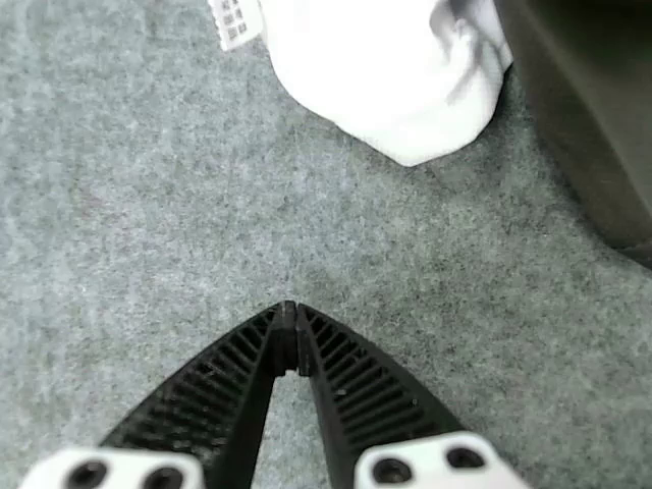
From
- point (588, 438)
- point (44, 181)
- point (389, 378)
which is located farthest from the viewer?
point (44, 181)

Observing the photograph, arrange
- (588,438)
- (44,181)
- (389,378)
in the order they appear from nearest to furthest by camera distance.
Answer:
(389,378), (588,438), (44,181)

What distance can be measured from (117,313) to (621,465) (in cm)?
14.7

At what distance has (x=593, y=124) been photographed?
12.1 cm

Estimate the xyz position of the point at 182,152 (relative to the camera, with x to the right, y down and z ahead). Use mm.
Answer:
(-41, -27, 143)

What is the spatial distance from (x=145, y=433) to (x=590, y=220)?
12.3 centimetres

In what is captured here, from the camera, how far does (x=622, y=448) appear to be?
122 mm

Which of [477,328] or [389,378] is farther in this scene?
[477,328]

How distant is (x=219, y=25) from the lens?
14.5 cm

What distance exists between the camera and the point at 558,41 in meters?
0.128

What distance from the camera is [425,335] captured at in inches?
5.14

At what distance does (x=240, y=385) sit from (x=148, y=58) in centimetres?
10.9

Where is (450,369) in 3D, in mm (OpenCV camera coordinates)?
(38, 36, 129)

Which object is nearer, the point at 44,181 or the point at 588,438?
the point at 588,438

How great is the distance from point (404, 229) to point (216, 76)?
0.246 ft

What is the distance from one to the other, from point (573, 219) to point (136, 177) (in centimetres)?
12.9

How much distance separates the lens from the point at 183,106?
0.475ft

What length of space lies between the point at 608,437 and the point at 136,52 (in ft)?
0.581

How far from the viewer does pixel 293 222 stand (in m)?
0.138

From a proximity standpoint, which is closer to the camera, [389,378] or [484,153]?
[389,378]

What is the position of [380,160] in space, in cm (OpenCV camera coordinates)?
(2.0, -2.3, 13.6)

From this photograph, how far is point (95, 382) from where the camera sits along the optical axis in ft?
0.461

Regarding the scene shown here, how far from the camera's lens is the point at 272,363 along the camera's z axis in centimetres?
11.3
